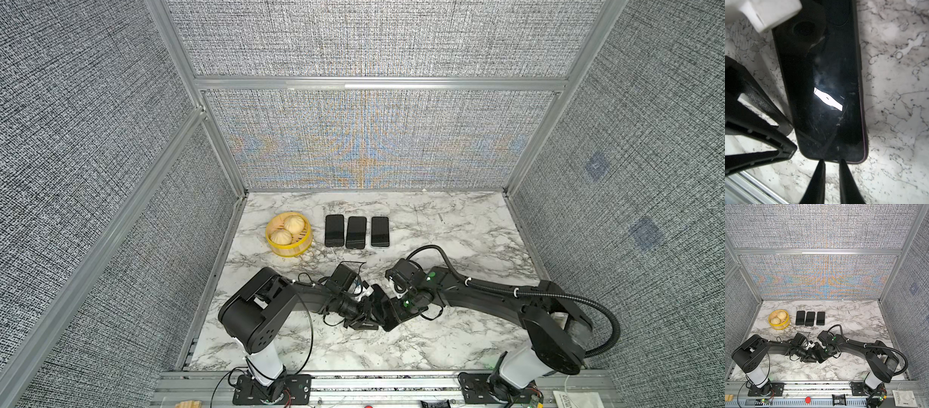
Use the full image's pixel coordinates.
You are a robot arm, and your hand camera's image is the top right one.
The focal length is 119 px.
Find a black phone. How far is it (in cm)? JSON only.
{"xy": [825, 92], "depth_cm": 10.7}
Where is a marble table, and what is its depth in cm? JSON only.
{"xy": [925, 106], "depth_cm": 9.7}
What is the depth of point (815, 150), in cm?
13.1
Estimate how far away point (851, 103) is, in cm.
10.4
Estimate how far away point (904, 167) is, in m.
0.115
